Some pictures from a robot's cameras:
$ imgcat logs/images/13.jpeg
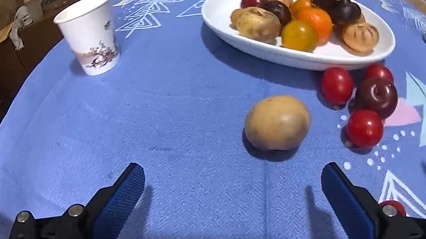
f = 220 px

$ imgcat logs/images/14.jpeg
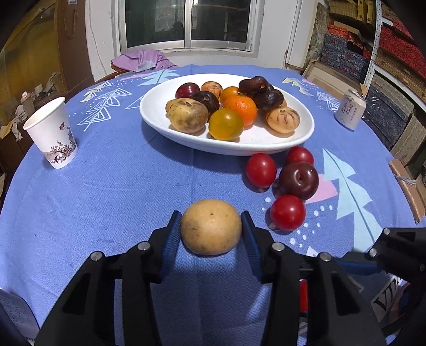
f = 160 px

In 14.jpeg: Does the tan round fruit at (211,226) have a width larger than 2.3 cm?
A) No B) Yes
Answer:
B) Yes
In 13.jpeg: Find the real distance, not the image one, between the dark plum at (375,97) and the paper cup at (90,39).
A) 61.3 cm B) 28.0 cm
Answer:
B) 28.0 cm
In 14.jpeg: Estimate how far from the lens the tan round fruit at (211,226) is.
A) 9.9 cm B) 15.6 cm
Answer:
A) 9.9 cm
